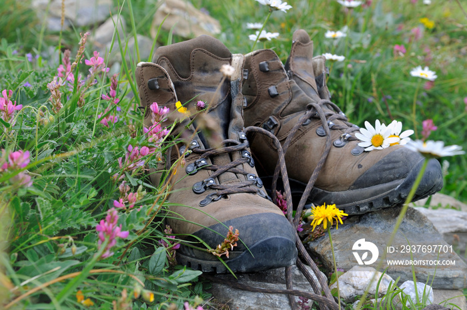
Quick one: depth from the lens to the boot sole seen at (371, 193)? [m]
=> The boot sole seen at (371, 193) sits about 0.618 meters away.
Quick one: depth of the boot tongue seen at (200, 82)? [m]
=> The boot tongue seen at (200, 82) sits about 0.616 meters away.
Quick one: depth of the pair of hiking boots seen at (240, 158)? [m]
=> The pair of hiking boots seen at (240, 158) sits about 0.595 meters away.
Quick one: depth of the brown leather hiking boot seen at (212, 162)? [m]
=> The brown leather hiking boot seen at (212, 162) sits about 0.593 meters away.
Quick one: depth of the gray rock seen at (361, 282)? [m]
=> The gray rock seen at (361, 282) sits about 0.560 meters away.
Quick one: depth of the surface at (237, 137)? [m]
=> The surface at (237, 137) sits about 0.607 meters away.
